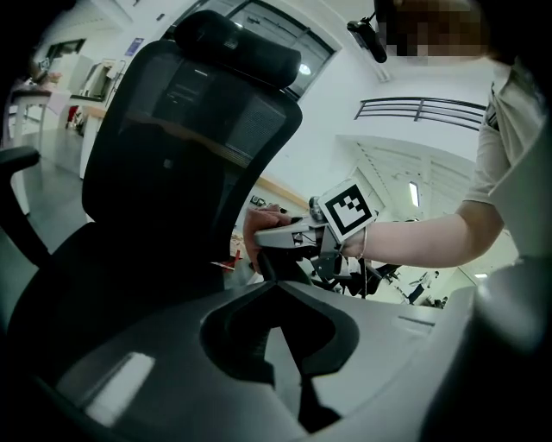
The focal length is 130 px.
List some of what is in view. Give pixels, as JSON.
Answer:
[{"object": "black mesh office chair", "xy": [172, 129]}]

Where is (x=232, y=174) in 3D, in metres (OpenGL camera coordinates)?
(-0.107, 0.109, -0.305)

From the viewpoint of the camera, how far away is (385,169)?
9.370 feet

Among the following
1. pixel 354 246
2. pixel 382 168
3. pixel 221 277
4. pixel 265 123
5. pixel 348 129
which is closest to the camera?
pixel 354 246

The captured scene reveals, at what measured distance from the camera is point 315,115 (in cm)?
227.9

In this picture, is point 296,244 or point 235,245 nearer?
point 296,244

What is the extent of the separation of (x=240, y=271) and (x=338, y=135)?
339.1cm

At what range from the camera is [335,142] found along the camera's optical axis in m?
2.683

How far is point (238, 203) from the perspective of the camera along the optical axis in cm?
33.2

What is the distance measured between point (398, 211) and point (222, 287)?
670.8 centimetres

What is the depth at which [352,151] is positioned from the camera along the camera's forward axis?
2924 millimetres

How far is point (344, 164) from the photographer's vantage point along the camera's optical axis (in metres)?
3.062

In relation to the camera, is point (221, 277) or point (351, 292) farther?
point (351, 292)

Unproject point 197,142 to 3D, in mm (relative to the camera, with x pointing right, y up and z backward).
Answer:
(-177, 173, -248)

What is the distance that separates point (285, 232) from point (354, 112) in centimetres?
391.2

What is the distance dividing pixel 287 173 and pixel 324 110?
1.650 metres

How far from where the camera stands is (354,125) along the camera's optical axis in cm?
225.7

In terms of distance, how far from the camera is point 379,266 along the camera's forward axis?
86.0cm
